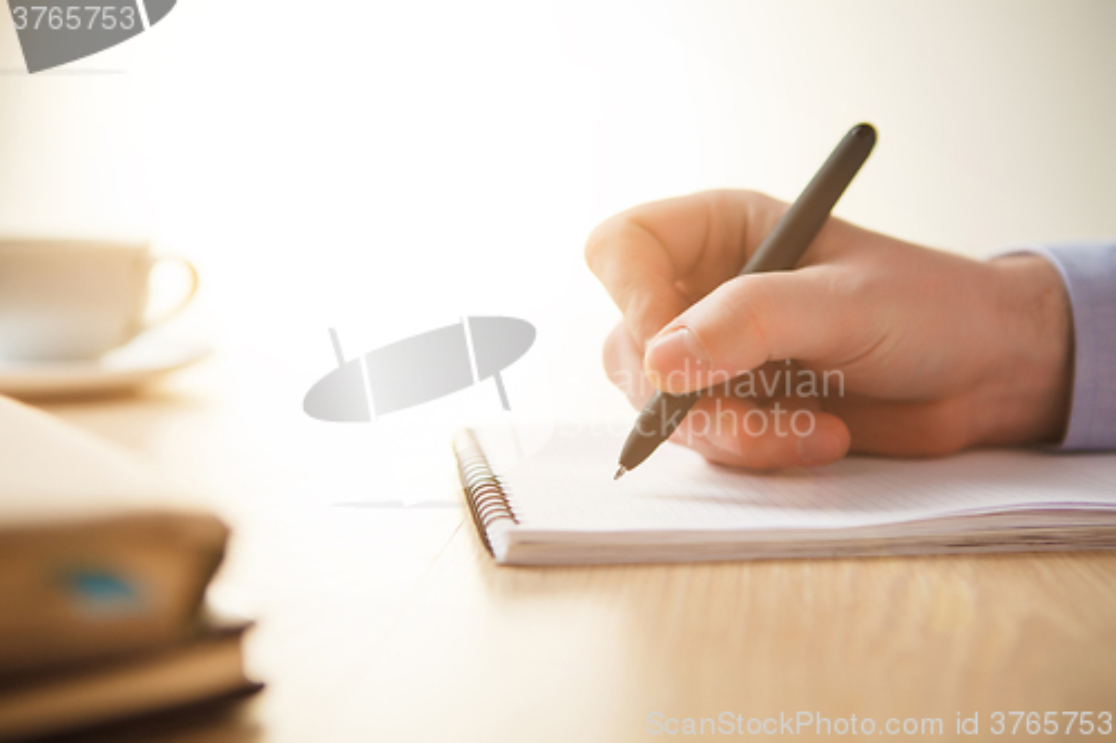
Prompt: In the real world, how wide is the metal spiral binding? A rough figure will do. Reply in plain English.
Response: 0.01 m or so.

Prompt: Say the depth of the metal spiral binding. A rough figure will do. Reply in plain English.
Response: It's about 0.33 m away.

